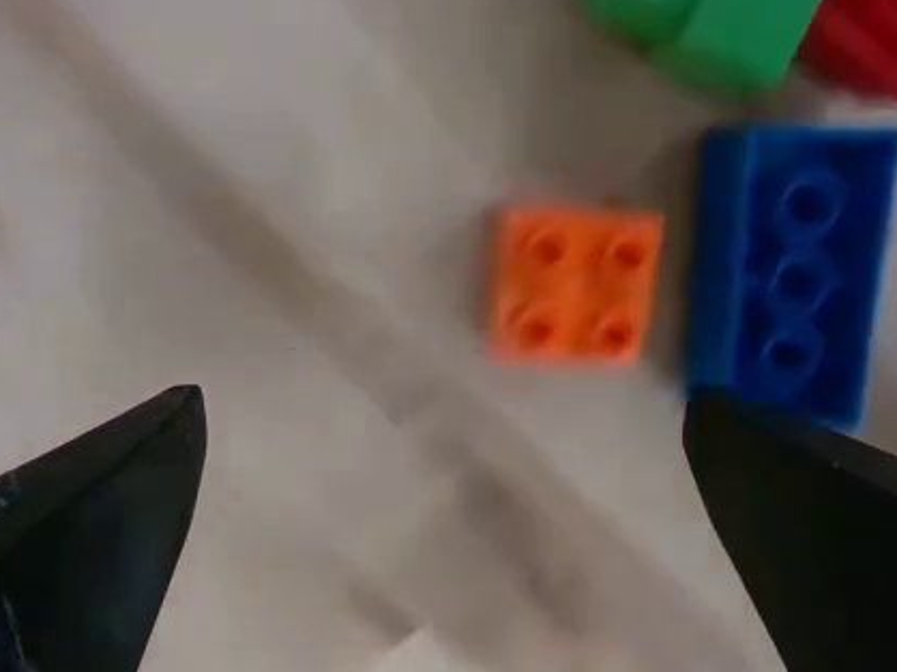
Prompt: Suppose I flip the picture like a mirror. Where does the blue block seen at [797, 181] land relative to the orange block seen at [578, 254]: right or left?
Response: left

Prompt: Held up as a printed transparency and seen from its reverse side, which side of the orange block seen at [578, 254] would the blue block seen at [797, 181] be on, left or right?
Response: left

